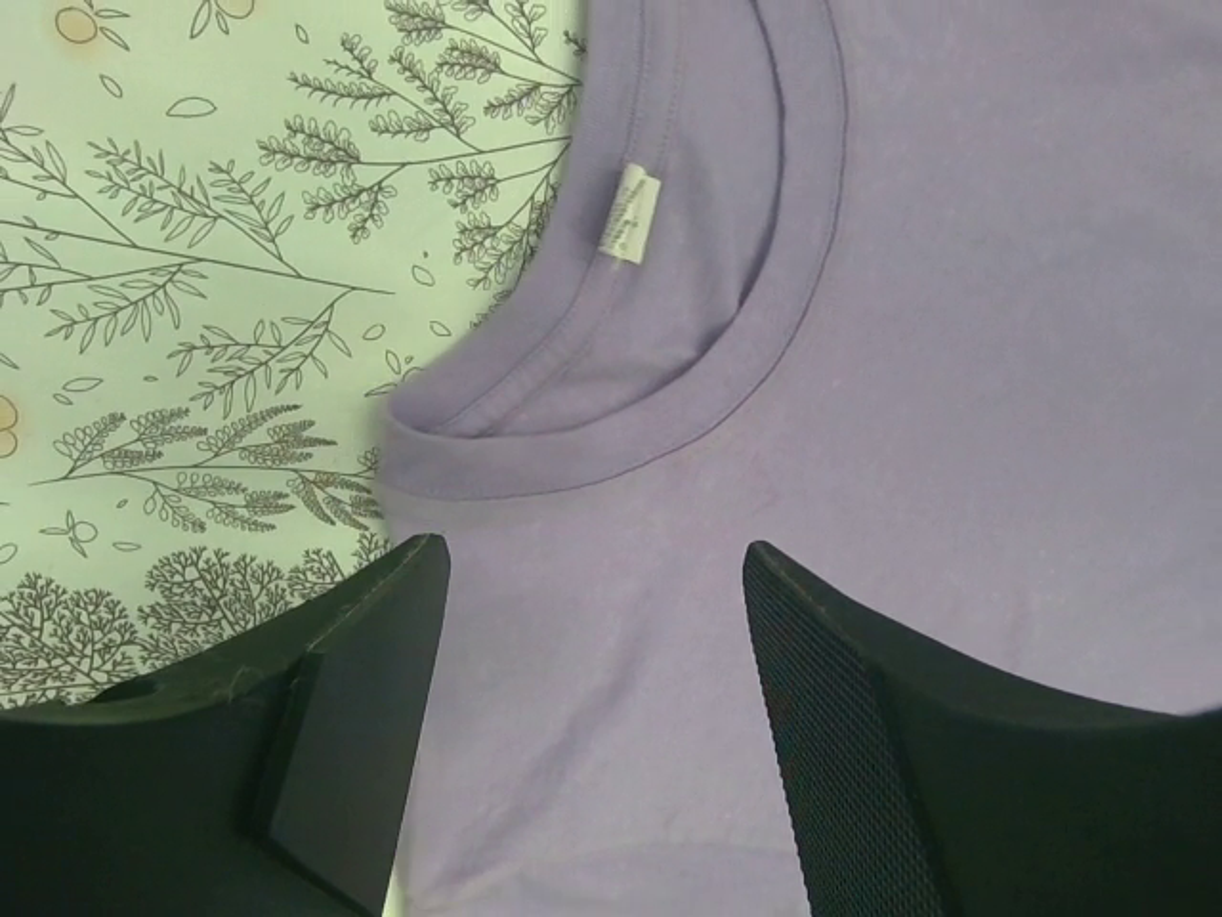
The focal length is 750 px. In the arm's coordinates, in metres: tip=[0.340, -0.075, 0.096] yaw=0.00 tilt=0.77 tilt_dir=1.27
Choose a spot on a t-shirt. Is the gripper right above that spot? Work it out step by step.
T-shirt: pixel (905, 348)
Where the gripper would land: (520, 487)
Error right in the image ≈ 0.130 m
Error up in the image ≈ 0.042 m
Image right, in the arm's axes = (cos(yaw), sin(yaw)) = (cos(0.00), sin(0.00)) = (1.000, 0.000)
Image up, in the arm's axes = (-sin(yaw), cos(yaw)) = (0.000, 1.000)
Move = error right · image right + error up · image up = 0.130 · (1.000, 0.000) + 0.042 · (0.000, 1.000) = (0.130, 0.042) m
Goal = tip + move = (0.340, -0.075) + (0.130, 0.042) = (0.470, -0.033) m
Distance to move = √(0.130² + 0.042²) = 0.137 m
Lined up (within 0.02 m)? 0.137 ≥ 0.02, so no
